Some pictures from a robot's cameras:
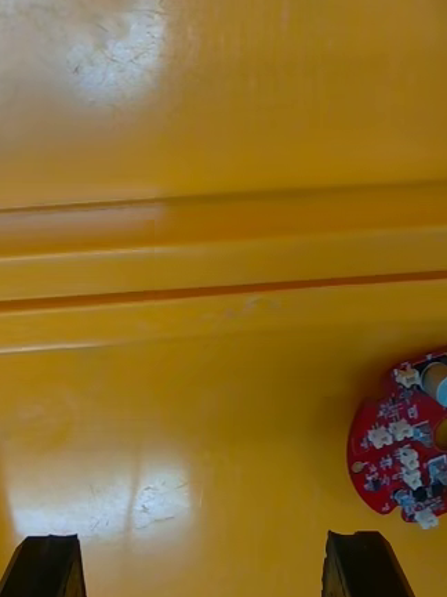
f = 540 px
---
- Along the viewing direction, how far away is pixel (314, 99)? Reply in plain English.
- Somewhere near 22.2 centimetres.
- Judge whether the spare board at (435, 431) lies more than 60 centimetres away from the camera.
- no
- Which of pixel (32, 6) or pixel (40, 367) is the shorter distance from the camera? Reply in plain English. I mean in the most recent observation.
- It looks like pixel (32, 6) is nearer.
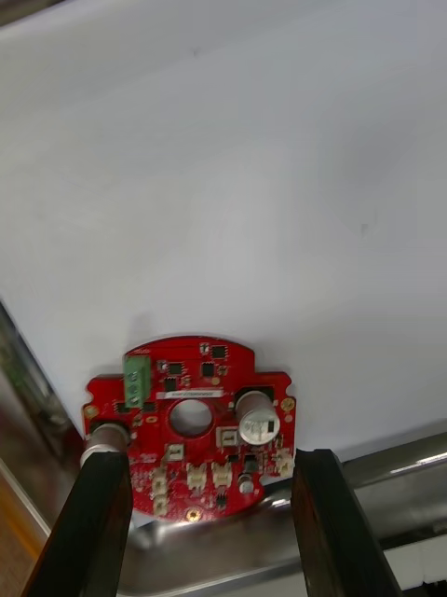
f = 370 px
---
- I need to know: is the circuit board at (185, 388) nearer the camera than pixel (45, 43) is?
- no
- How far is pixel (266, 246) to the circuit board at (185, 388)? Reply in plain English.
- I'd say 6.7 centimetres.
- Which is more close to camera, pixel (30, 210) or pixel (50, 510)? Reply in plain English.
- Pixel (30, 210) is nearer.
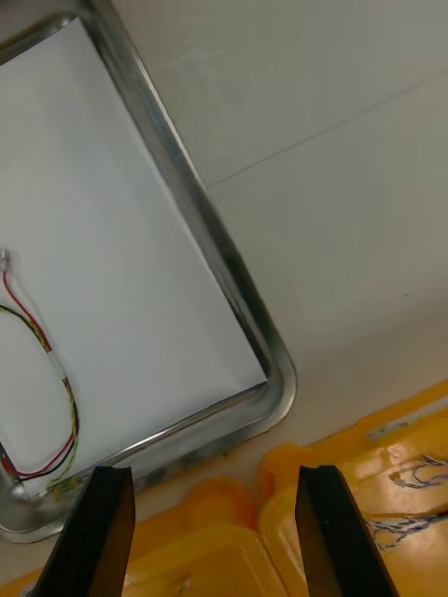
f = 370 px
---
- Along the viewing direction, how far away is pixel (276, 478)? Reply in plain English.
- Approximately 27.0 centimetres.
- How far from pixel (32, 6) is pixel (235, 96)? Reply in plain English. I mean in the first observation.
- Approximately 8.5 centimetres.
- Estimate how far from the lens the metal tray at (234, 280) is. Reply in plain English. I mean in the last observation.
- Maybe 25.2 centimetres.
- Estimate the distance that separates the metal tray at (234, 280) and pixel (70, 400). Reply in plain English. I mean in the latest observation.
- I'd say 16.0 centimetres.
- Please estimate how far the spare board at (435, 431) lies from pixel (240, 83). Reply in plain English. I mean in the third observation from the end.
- Looks like 18.5 centimetres.
